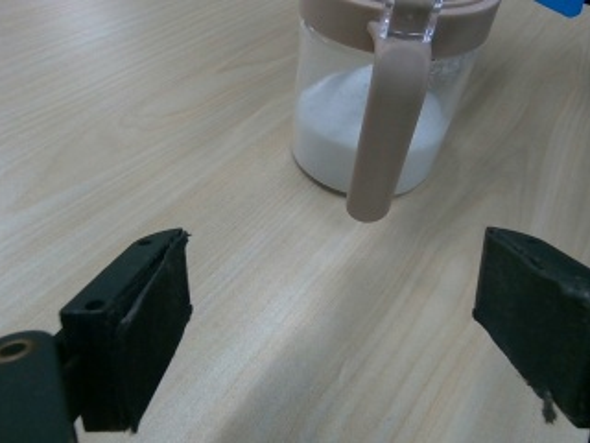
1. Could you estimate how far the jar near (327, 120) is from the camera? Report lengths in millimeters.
Along the camera's viewing axis, the jar near (327, 120) is 181 millimeters out.
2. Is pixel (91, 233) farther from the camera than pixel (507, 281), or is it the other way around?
Depth comparison of pixel (91, 233) and pixel (507, 281): the farther is pixel (91, 233).
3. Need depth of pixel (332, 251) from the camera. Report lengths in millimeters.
The distance between the lens and pixel (332, 251) is 181 millimeters.
